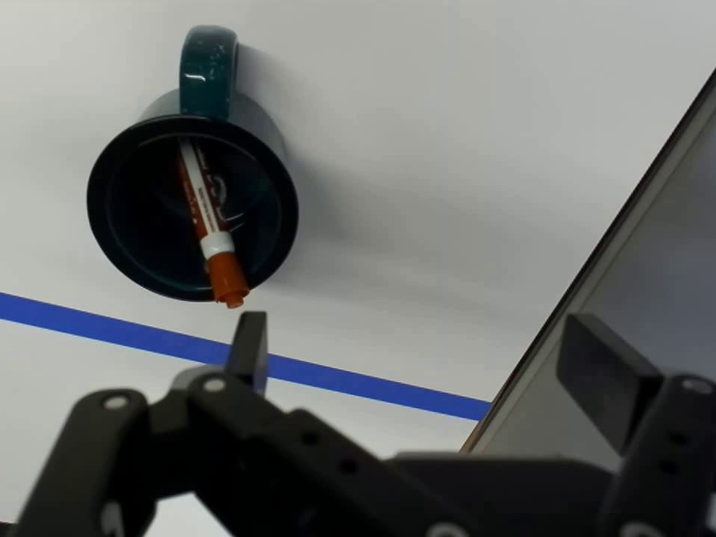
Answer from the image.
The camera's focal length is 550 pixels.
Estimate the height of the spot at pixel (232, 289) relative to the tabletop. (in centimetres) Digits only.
11
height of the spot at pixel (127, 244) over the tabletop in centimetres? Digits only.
9
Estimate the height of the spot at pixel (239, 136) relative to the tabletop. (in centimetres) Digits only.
9
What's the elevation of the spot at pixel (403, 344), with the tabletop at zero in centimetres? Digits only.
0
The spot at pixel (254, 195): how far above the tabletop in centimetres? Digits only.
3
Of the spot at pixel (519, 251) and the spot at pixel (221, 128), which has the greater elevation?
spot at pixel (221, 128)
